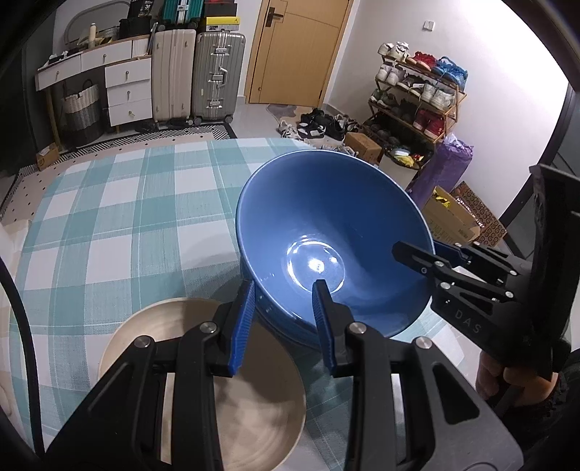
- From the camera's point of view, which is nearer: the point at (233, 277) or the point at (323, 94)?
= point at (233, 277)
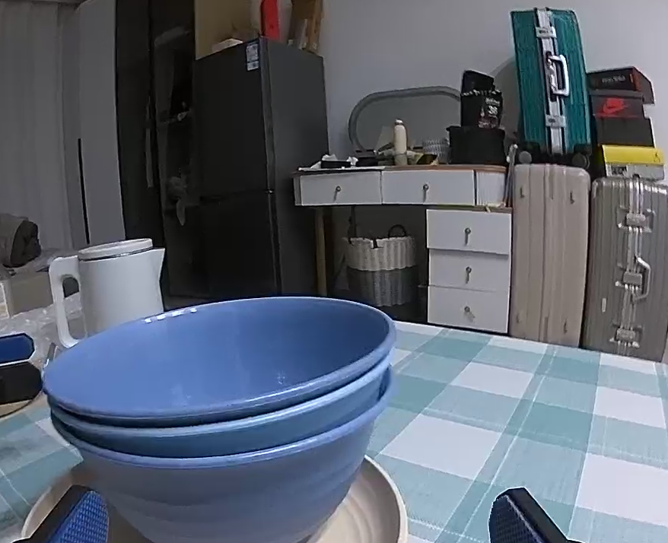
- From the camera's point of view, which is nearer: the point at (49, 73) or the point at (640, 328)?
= point at (640, 328)
